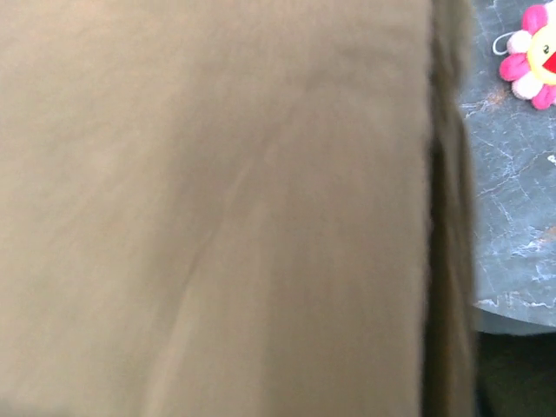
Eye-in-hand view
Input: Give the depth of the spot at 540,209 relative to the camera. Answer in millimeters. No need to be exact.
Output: 224
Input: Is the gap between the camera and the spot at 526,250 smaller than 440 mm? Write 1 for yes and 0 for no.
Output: 1
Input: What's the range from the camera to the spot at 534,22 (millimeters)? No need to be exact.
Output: 221
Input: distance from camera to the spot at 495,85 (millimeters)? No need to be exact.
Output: 239
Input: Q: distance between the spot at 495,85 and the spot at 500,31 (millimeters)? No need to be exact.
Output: 43
